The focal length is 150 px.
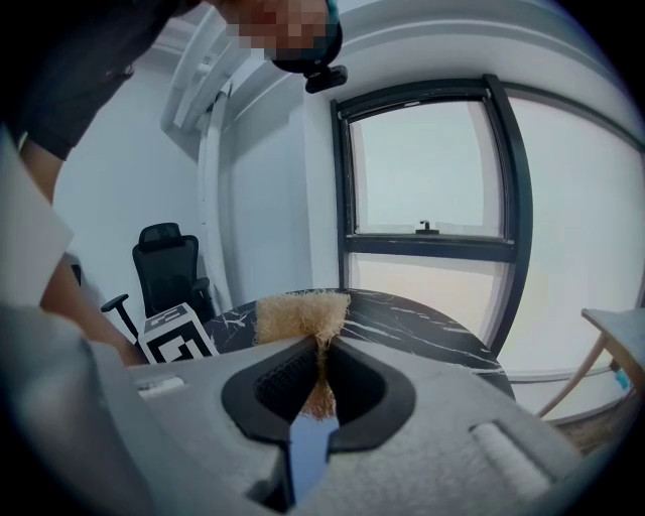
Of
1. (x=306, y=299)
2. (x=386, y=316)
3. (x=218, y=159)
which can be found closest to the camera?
(x=306, y=299)

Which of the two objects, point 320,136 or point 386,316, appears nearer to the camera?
point 386,316

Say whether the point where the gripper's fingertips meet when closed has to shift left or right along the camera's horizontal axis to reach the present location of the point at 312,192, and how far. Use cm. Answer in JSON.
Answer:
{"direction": "left", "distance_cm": 4.2}

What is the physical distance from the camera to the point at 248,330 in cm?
39.4

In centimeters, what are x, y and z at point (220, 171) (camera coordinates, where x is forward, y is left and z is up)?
(97.8, 82.8, 69.1)

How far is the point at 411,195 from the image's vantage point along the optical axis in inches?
28.08

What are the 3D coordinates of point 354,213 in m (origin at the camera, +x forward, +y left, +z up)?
(0.847, -0.176, 0.260)

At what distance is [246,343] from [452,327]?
55.9cm

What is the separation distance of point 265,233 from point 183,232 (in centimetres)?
76.6

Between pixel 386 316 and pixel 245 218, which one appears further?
pixel 245 218

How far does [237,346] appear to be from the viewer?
32.4 cm

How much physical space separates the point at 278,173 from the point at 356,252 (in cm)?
60.8

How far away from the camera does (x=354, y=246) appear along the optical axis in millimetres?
875

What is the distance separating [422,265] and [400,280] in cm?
15.0

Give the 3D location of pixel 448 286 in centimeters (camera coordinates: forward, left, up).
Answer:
(66.1, -66.0, -15.1)

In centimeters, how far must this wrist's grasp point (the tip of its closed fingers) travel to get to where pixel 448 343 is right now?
38.4

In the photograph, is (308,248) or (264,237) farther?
(264,237)

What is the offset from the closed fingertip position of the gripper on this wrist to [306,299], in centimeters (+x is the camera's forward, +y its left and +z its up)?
(0.4, 0.6, 2.2)

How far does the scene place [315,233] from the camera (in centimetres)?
68.3

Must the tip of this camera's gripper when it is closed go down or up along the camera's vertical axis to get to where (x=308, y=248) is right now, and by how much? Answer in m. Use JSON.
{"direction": "up", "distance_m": 0.096}

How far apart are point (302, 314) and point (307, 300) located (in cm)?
1.1

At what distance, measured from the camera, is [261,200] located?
0.812 meters

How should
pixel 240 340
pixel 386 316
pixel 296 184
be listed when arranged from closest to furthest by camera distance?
pixel 240 340
pixel 386 316
pixel 296 184

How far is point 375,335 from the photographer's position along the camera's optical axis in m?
0.356

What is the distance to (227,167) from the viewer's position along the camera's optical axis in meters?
0.979

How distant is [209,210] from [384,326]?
1.099 m

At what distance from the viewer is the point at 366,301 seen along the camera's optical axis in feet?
1.772
